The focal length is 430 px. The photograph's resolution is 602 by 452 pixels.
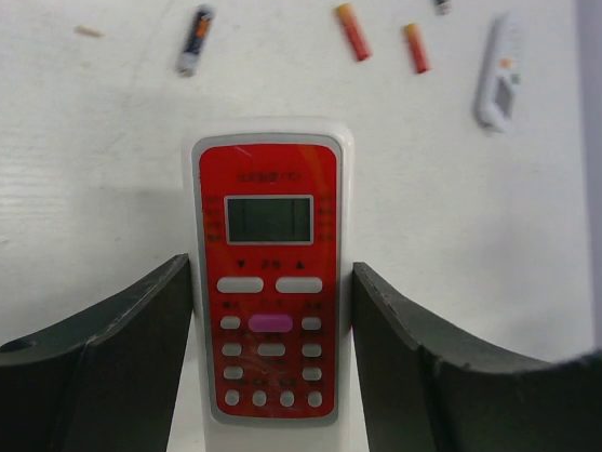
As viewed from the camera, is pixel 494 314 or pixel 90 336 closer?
pixel 90 336

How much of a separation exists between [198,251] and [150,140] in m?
0.113

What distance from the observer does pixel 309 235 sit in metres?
0.135

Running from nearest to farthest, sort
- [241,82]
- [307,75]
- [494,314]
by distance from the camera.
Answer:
[241,82] → [307,75] → [494,314]

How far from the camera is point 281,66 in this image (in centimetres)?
28.3

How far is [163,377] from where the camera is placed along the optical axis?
11.4 cm

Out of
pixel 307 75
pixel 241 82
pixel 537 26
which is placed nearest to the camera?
pixel 241 82

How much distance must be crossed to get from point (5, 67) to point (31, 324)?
115 millimetres

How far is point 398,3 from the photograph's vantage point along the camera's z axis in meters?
0.369

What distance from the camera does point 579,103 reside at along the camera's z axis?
658mm

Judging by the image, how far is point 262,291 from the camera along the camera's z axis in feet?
0.455

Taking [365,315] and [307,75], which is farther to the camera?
[307,75]

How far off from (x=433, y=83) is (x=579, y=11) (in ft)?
1.578

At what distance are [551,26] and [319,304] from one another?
647 millimetres

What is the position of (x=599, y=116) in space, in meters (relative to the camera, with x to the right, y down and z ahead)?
(0.463, -0.171, 0.667)

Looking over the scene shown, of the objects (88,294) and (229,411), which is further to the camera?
(88,294)

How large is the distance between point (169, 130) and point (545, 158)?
51.4 centimetres

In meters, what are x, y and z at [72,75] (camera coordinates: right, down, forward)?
(-0.110, -0.073, 0.198)

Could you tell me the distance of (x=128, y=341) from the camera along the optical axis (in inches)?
3.55

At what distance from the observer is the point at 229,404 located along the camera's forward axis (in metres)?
0.147

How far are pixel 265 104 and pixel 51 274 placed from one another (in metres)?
0.159

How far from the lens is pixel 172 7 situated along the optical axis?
233 mm

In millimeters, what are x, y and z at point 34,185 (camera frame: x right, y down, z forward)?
(-121, -18, 187)
